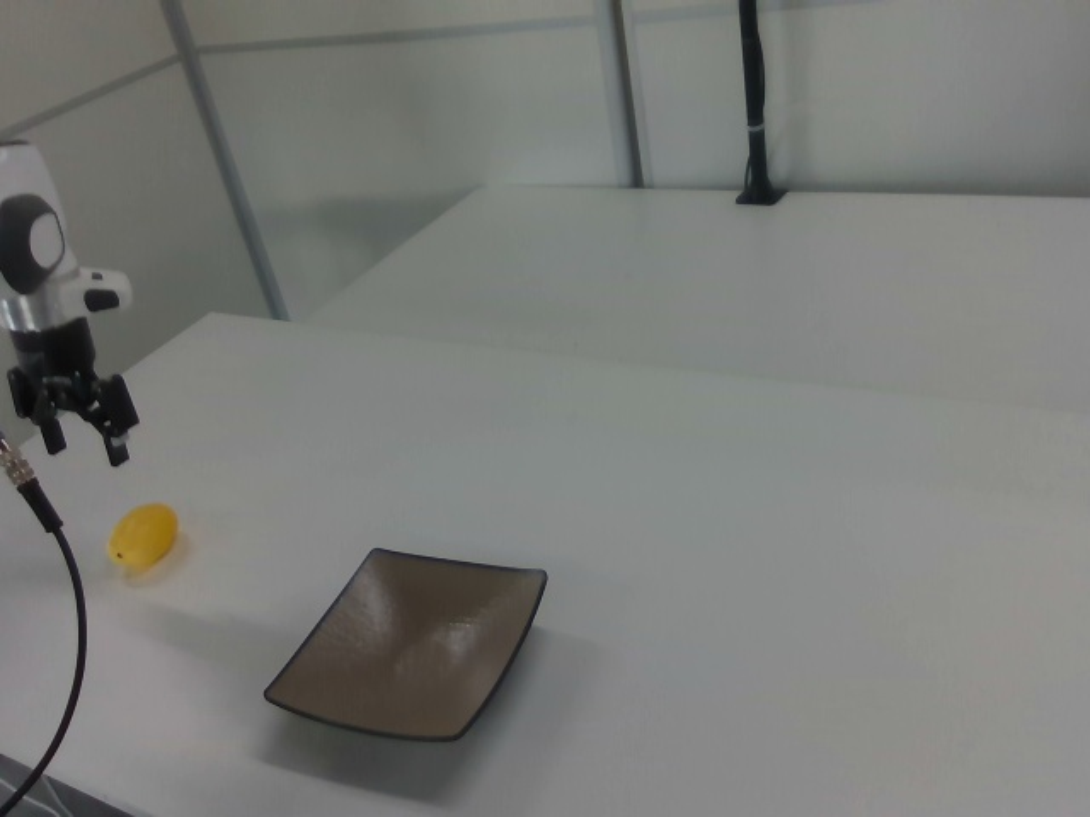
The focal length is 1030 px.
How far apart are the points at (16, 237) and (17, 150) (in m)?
0.111
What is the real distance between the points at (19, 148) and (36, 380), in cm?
25.7
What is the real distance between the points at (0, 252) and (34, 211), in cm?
5.9
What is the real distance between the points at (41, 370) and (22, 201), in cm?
19.1
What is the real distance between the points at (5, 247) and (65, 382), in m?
0.215
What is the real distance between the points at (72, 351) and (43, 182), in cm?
17.3
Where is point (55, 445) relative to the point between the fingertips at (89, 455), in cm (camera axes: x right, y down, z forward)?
-4.3, -1.1, 1.0
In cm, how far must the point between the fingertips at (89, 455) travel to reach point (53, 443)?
4.6
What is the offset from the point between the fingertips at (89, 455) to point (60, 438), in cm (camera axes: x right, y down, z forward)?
-3.9, -1.9, 1.5
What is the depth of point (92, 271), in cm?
108.5
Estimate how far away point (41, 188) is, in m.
1.003
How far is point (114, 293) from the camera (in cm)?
106.4
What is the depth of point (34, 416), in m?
1.140
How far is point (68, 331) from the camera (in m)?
1.063
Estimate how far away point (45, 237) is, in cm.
96.3
